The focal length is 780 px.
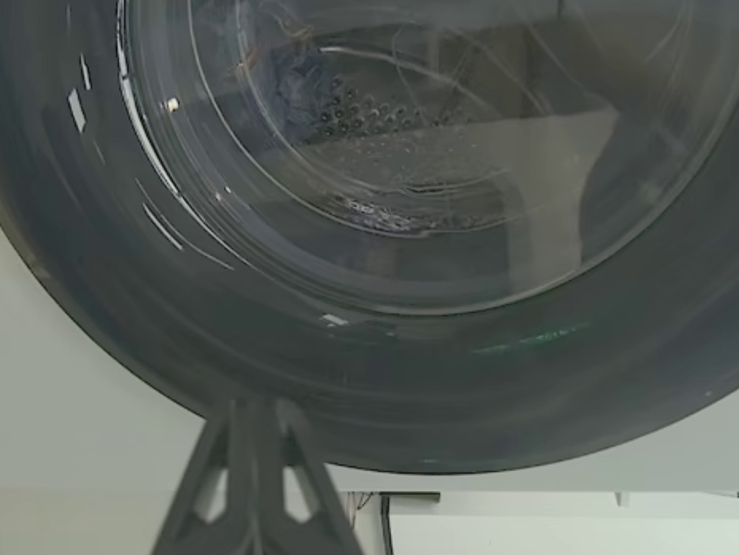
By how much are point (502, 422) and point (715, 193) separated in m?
0.16

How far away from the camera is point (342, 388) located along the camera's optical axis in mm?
455

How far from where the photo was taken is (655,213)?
416mm

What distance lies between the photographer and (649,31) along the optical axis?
15.95 inches

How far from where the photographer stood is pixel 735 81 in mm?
403

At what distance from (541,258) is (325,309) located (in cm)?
12.6

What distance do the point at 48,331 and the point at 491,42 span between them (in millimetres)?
306

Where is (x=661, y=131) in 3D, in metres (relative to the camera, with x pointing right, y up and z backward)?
(0.141, 0.071, -0.410)

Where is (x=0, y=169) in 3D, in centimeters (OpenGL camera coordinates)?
(-18.9, 5.7, -38.1)

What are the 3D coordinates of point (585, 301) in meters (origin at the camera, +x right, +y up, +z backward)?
(0.114, -0.014, -0.438)

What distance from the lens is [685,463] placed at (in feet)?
1.65

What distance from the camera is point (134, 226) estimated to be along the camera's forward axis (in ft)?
1.42

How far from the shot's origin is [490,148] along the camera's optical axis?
447mm

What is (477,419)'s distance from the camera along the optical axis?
1.505ft

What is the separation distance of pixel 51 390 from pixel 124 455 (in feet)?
0.22

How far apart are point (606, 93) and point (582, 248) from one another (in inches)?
3.15

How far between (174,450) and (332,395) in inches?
4.92

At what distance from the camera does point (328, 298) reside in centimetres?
47.4
